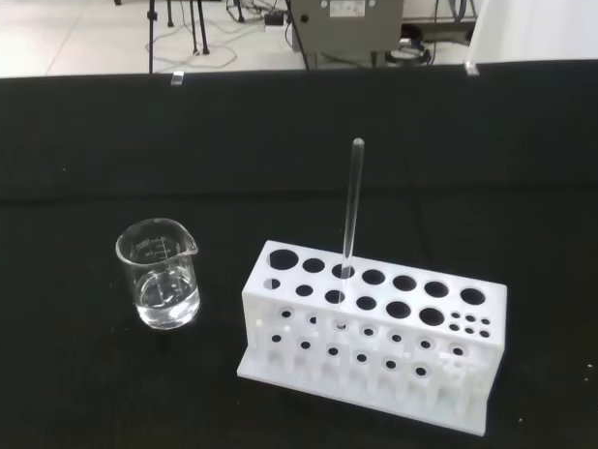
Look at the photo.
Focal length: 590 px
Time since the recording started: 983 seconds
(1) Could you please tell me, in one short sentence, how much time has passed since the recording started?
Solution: 983 seconds have passed since the recording started.
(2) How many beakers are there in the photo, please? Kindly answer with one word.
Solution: One
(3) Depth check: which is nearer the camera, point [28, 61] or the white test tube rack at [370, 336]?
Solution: the white test tube rack at [370, 336]
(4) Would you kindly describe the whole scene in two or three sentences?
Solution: A clear glass beaker holding some colourless liquid stands on a black surface, to the left of a white plastic rack with many holes. A thin clear glass rod stands upright in the rack. In the background there is a pale floor with some cables, dark stand legs and a grey box-like object.
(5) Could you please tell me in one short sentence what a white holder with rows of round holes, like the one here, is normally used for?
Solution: It is normally used for holding test tubes upright.
